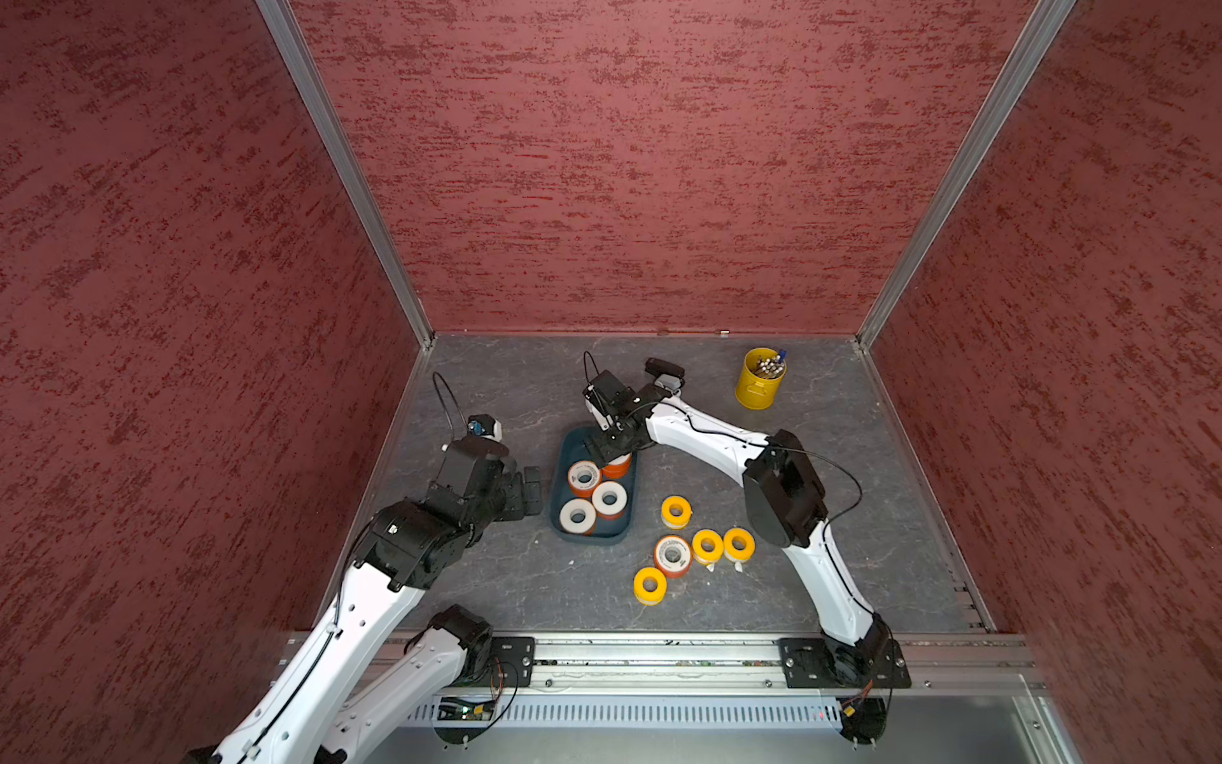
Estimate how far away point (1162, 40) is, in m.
0.582
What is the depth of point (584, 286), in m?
1.148
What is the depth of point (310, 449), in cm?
83.1
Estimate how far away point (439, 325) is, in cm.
124.9
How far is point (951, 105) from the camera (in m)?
0.830
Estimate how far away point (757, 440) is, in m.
0.598
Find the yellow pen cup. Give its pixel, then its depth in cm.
(764, 368), 94.3 cm
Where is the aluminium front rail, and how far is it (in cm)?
(562, 664), 76.8 cm
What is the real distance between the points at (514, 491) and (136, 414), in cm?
43.7
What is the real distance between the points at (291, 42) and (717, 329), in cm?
102.4
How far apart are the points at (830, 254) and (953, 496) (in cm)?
57.9
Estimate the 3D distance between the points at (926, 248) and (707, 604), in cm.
89.5
